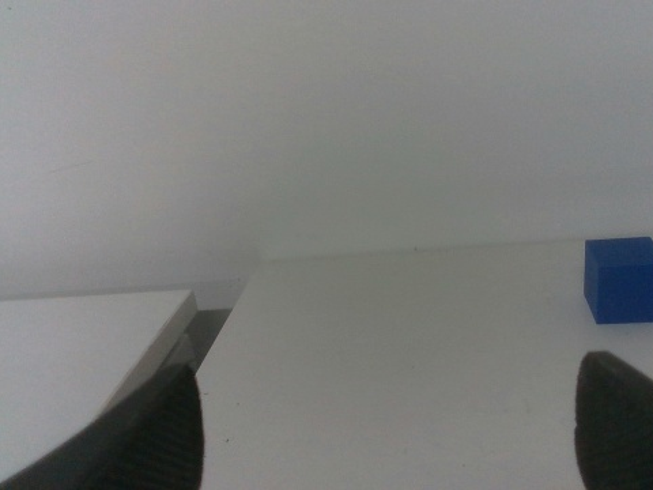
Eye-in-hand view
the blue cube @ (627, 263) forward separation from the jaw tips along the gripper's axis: 0.326 m.
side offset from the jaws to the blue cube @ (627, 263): Right: 0.192 m.
